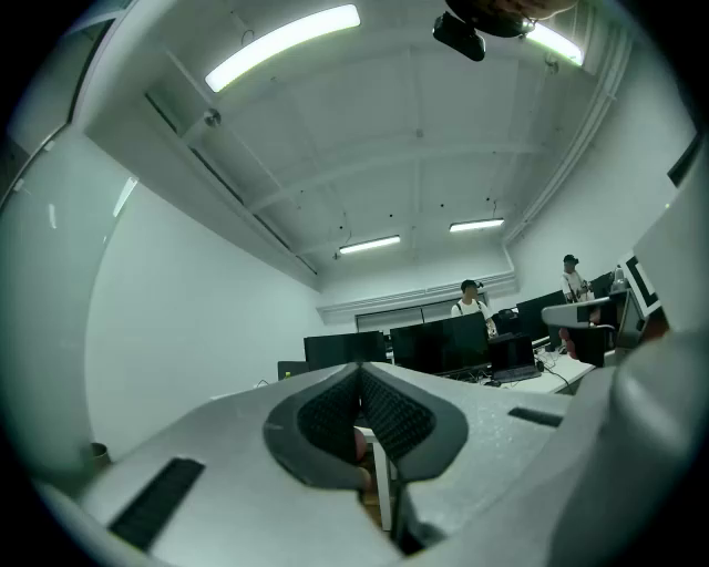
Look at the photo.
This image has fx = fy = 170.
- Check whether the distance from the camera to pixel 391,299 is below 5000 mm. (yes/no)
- Yes
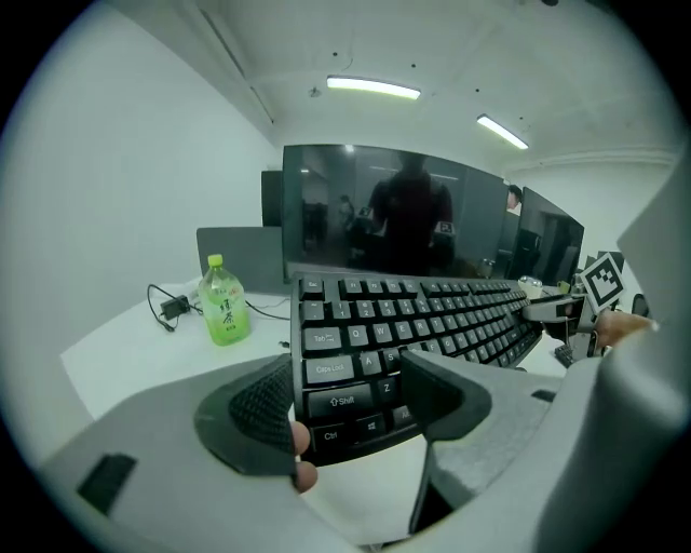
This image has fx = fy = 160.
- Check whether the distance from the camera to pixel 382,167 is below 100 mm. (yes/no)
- No
